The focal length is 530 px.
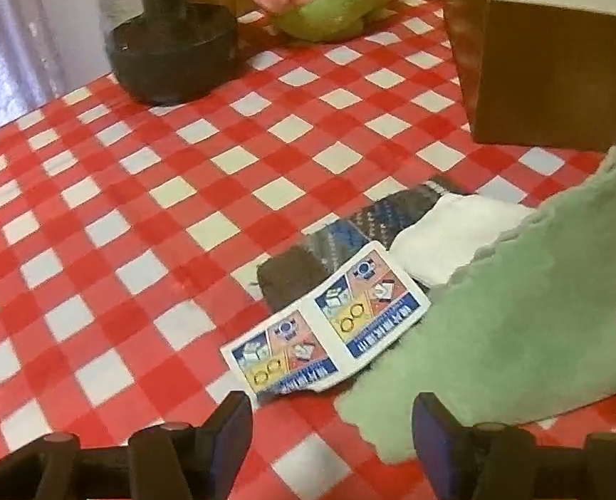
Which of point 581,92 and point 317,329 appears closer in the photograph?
point 317,329

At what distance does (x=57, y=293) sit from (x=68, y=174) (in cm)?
12.8

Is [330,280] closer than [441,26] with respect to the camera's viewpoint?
Yes

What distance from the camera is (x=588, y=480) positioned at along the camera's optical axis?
74 millimetres

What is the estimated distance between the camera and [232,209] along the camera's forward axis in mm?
359

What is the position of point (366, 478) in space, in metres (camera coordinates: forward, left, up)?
(0.225, -0.026, -0.103)

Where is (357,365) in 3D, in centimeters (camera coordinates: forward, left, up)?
(24.8, -2.3, -5.4)

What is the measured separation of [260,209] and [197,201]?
47 millimetres

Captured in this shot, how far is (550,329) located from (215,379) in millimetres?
169

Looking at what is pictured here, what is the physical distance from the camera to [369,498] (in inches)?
8.59

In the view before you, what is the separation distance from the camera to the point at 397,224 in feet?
1.010

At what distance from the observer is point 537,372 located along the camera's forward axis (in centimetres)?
22.9

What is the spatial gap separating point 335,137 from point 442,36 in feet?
0.701

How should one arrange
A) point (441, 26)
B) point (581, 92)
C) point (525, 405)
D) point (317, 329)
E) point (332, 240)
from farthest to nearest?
1. point (441, 26)
2. point (581, 92)
3. point (332, 240)
4. point (317, 329)
5. point (525, 405)

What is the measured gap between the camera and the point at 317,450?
0.777ft

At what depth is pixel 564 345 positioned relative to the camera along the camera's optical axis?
23.3 cm

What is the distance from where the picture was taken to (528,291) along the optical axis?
227mm
